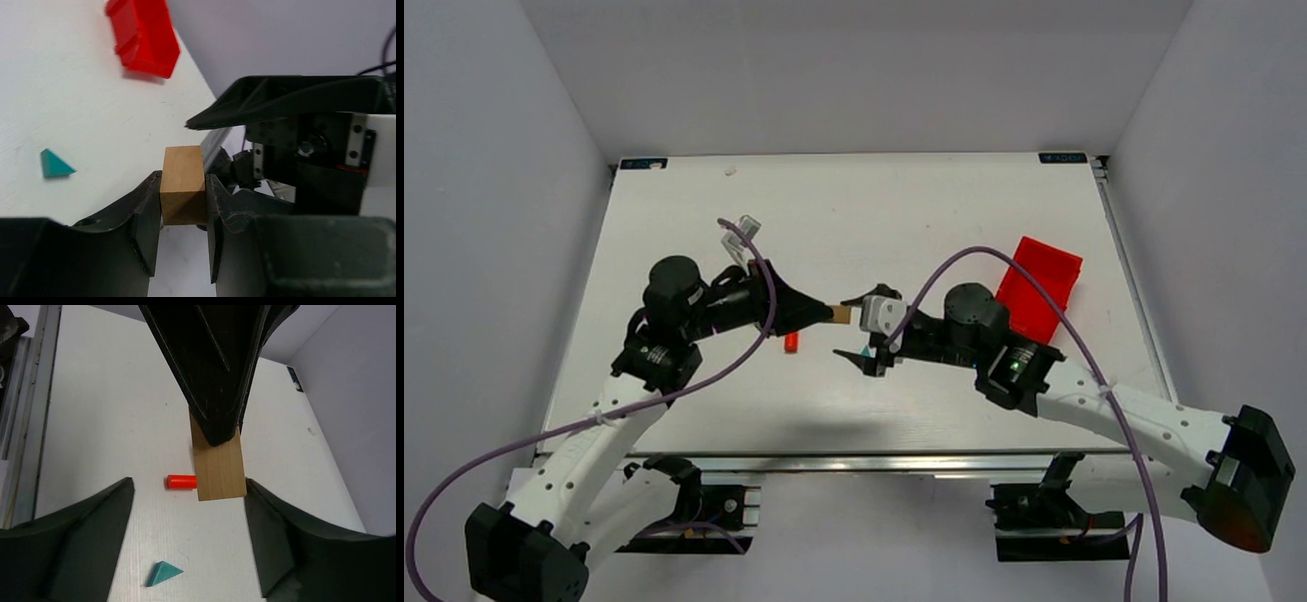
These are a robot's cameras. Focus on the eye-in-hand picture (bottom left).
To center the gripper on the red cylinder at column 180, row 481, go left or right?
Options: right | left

left

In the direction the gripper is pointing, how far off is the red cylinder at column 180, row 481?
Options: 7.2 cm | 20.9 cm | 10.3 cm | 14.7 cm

14.7 cm

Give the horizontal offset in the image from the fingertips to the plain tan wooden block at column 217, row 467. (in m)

0.016 m to the right

